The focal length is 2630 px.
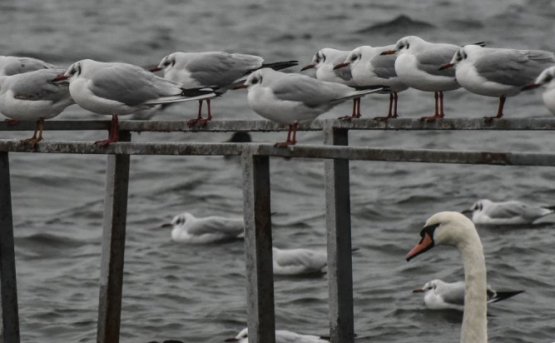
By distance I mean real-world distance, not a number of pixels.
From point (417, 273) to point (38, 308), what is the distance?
5.28 meters

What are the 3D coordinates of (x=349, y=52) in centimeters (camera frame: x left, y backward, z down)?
(-55, -2032, -92)

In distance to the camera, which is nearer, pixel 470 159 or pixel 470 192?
pixel 470 159

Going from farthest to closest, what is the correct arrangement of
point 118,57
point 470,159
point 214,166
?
point 118,57 > point 214,166 > point 470,159

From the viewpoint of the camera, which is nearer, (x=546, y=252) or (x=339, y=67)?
(x=339, y=67)

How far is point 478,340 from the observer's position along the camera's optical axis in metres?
15.3

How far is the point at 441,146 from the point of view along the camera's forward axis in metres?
45.8

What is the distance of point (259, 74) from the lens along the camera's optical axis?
54.3ft

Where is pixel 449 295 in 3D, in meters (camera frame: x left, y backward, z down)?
(-1.81, -27.67, 1.30)

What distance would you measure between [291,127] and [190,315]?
12437 mm

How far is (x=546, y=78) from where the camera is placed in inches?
518

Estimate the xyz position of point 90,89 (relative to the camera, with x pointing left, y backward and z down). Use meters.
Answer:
(1.21, -17.03, -0.53)

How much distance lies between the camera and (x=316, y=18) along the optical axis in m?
66.7

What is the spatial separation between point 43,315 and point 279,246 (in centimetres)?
766

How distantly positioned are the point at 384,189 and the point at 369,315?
47.0 feet

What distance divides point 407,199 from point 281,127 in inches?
896

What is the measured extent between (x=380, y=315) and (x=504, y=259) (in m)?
5.02

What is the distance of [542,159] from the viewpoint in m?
12.2

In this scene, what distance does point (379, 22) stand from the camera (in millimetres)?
65229

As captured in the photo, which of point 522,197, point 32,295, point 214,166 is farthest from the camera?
point 214,166

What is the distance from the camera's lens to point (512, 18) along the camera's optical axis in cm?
6466

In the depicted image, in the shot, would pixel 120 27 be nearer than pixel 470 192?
No

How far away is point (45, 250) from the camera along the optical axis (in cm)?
3605
